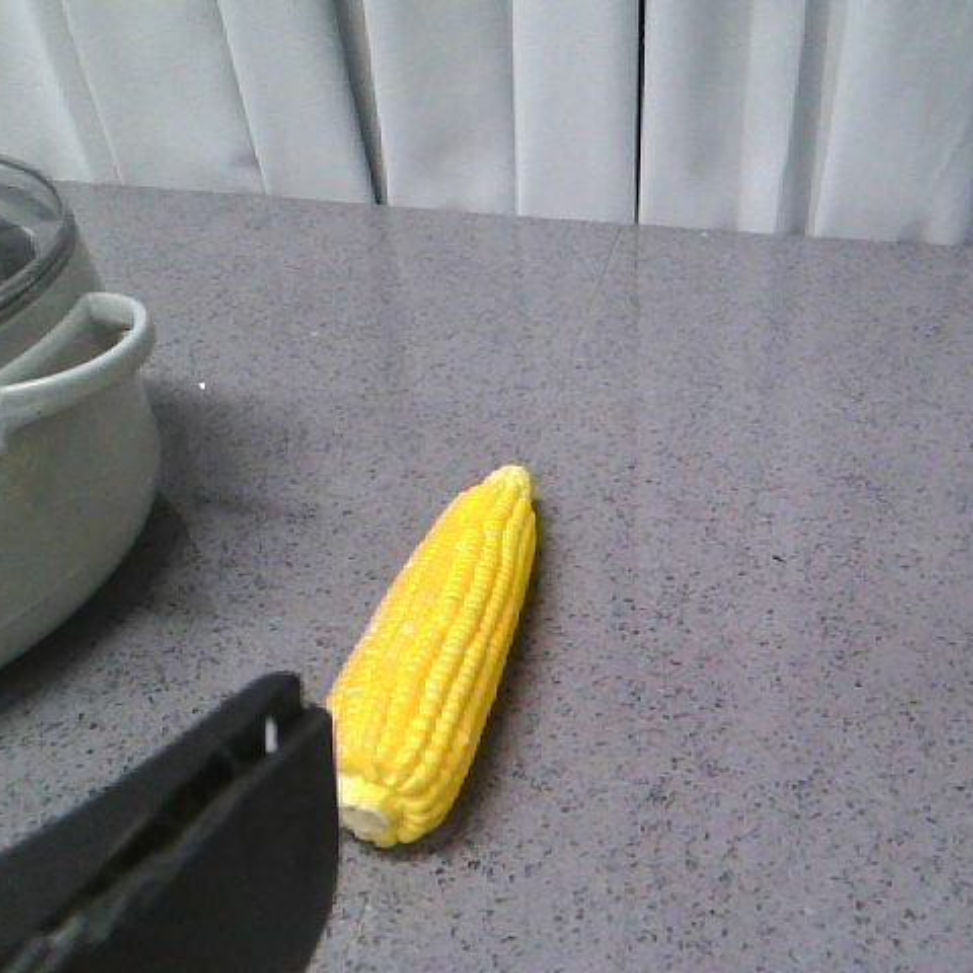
**In a photo editor, should I drag the pot side handle right or left to bring it horizontally closer to the corn?**
Right

**If you numbered the corn and the pot side handle from left to right, which would get number 1: the pot side handle or the corn?**
The pot side handle

**Trimming the image upward from its lower edge, which of the pot side handle or the corn is the last to be trimmed off?**
The pot side handle

